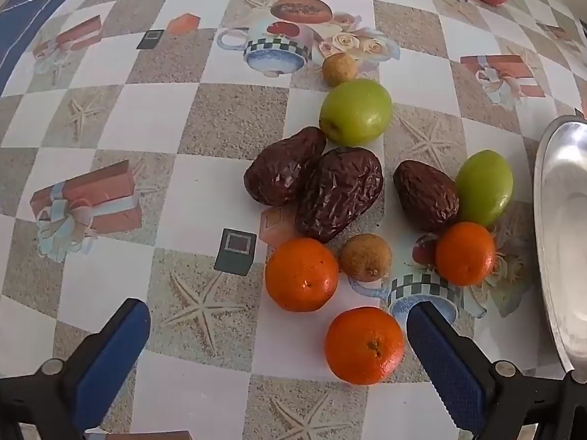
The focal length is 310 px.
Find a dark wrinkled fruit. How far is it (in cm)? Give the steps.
Location: (344, 184)
Endpoints: (310, 175), (364, 212)
Size in the image = sqrt((364 - 310)**2 + (212 - 175)**2) = 65 px
Actual size ~ 3.3 cm
Distance from the camera = focal length * actual size / size in the image = 310 * 3.3 / 65 = 15.7 cm
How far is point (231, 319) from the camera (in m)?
0.156
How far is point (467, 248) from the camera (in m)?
0.136
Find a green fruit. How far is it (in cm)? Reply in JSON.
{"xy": [355, 111], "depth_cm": 15.7}
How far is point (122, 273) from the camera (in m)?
0.164
